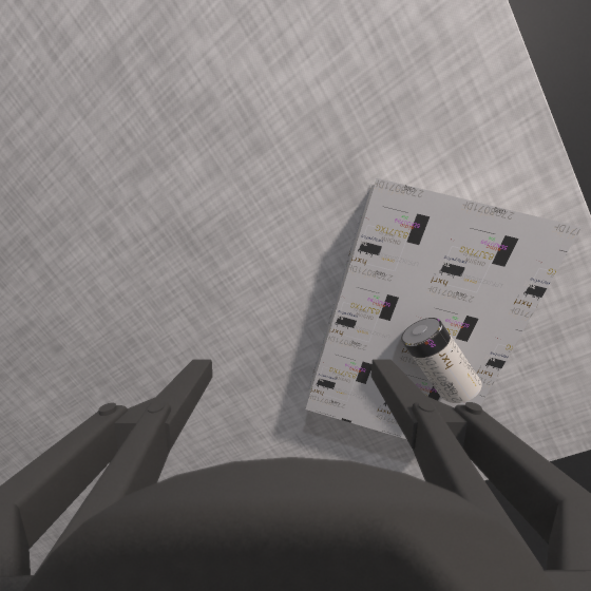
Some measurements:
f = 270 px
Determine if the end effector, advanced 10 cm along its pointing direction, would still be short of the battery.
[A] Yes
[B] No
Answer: [B] No
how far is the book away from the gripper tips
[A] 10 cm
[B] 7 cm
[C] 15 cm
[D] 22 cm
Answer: [C] 15 cm
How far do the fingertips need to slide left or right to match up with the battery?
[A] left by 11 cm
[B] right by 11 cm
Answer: [B] right by 11 cm
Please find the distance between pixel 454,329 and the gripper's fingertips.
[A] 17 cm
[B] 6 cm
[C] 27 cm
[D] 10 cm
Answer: [A] 17 cm
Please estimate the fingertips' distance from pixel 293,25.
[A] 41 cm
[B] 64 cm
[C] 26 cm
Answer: [C] 26 cm
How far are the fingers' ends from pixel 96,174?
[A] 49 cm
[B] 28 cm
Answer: [B] 28 cm
